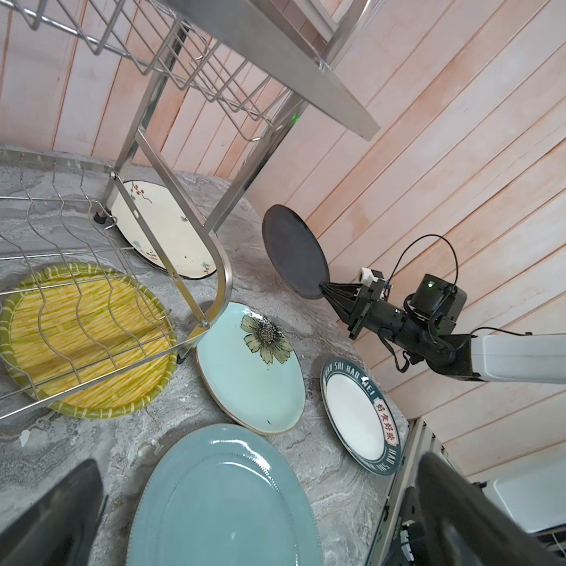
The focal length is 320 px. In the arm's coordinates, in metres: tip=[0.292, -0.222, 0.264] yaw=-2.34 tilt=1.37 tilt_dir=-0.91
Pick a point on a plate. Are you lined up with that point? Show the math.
Plate: pixel (225, 510)
Spot straight below the gripper: below the image
Offset right in the image ≈ 0.135 m
Offset up in the image ≈ 0.076 m
Image right, in the arm's axes = (cos(yaw), sin(yaw)) = (cos(-2.34), sin(-2.34)) = (-0.696, -0.718)
Image up, in the arm's axes = (-sin(yaw), cos(yaw)) = (0.718, -0.696)
Move = offset right × image right + offset up × image up = 0.135 × (-0.696, -0.718) + 0.076 × (0.718, -0.696) = (-0.039, -0.150) m
Goal = tip + move = (0.292, -0.222) + (-0.039, -0.150) = (0.253, -0.372) m
Length of the move = √((-0.039)² + (-0.150)²) = 0.155 m
Lined up (within 0.02 m)? 0.155 ≥ 0.02, so no
